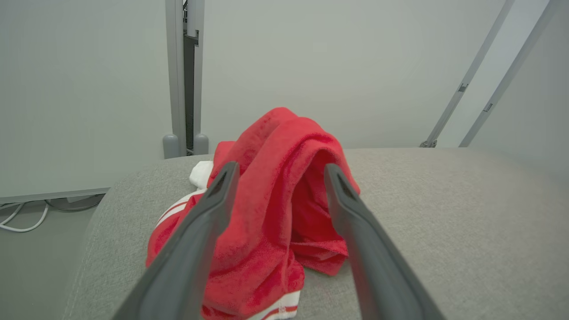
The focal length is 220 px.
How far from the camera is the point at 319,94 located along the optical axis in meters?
0.683

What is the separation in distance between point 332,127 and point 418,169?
1.394 feet

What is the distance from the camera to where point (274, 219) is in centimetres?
12.3

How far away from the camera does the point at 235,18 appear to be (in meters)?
0.485

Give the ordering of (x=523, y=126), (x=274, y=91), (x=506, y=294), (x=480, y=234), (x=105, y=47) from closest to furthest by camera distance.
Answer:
(x=506, y=294), (x=480, y=234), (x=105, y=47), (x=274, y=91), (x=523, y=126)

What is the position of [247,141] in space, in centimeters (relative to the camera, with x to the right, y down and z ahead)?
(-2.8, -1.5, 17.7)

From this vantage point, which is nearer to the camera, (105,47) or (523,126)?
(105,47)

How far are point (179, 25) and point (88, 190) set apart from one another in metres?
0.498

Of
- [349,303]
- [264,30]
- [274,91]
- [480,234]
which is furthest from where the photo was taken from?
[274,91]

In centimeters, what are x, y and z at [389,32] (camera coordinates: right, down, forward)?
(32.3, -38.3, 64.2)

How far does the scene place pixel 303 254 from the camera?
0.600 feet

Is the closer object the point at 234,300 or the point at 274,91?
the point at 234,300

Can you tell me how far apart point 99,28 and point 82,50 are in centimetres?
5.9

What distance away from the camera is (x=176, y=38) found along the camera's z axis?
1.539 feet

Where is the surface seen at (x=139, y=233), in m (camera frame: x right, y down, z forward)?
(-0.140, 0.073, 0.210)

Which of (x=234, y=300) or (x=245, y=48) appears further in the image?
(x=245, y=48)

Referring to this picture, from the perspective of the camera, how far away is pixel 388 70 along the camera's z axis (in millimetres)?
726

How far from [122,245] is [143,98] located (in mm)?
421

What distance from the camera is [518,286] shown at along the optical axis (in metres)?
0.206

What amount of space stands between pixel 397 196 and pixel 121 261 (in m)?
0.330

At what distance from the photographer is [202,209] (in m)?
0.076

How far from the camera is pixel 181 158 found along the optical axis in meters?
0.347

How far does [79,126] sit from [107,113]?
0.229ft
